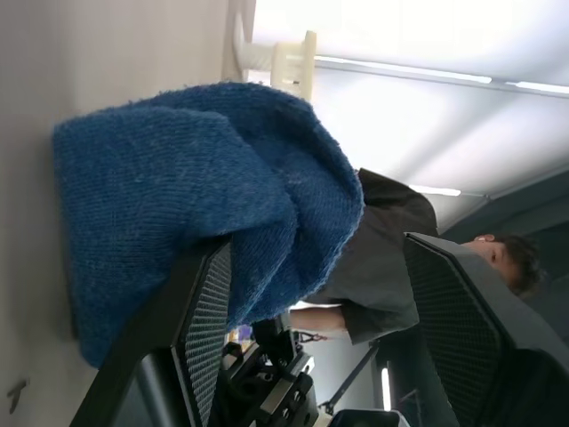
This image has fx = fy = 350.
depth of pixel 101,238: 91mm.
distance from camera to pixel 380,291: 943mm.
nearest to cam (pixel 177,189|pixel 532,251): Pixel 177,189.
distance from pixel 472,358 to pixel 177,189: 75mm.
